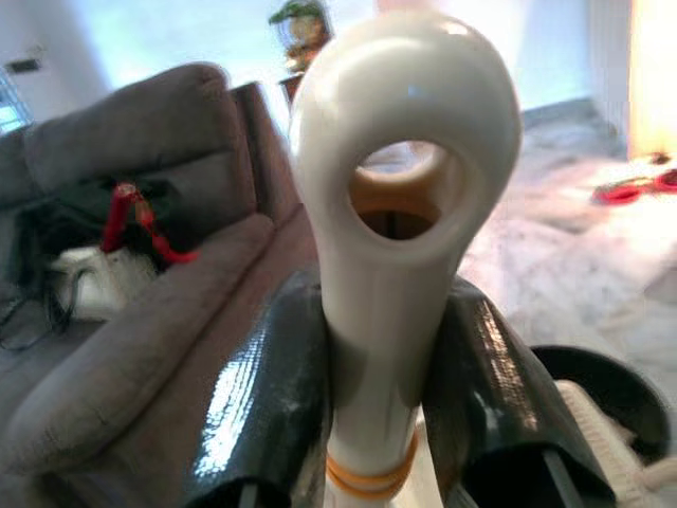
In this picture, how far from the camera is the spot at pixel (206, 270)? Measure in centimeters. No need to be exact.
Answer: 93 centimeters
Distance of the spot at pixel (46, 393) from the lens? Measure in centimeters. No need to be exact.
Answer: 77 centimeters
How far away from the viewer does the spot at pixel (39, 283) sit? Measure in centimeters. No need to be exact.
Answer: 105 centimeters
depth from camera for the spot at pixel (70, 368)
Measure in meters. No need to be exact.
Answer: 0.80 meters
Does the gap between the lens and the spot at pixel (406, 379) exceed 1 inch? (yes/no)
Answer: Yes
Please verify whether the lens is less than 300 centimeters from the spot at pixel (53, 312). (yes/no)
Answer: Yes
